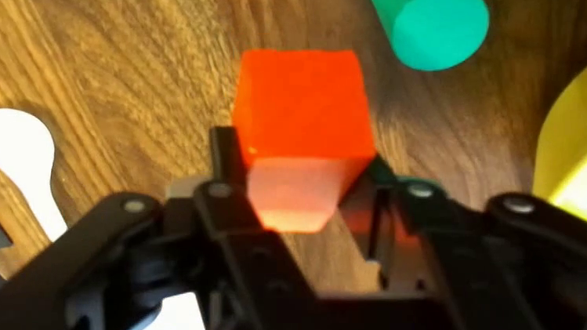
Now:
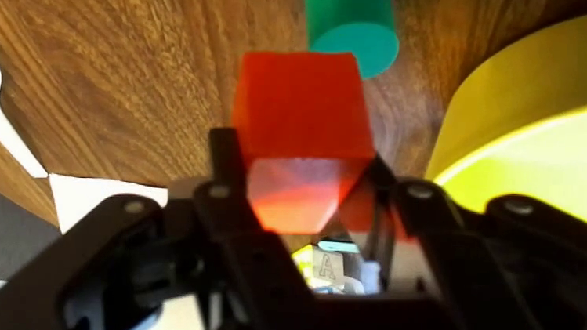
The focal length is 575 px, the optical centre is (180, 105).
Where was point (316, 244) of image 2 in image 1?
out of view
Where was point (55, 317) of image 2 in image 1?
on the gripper
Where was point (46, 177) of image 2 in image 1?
hidden
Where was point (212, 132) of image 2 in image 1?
on the gripper
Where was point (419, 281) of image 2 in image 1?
on the gripper
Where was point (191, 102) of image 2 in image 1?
hidden
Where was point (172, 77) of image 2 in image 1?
hidden
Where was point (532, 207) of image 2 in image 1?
on the gripper
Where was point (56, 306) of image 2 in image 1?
on the gripper
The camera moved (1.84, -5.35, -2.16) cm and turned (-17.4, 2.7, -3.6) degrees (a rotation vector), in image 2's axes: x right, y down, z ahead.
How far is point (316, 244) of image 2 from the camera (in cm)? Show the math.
Match in image 1: out of view, so can't triangulate
Depth by eye ≈ 47.1 cm
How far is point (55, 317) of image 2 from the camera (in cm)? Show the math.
Match in image 1: it moves with the camera, so can't triangulate
Depth by eye ≈ 8.8 cm
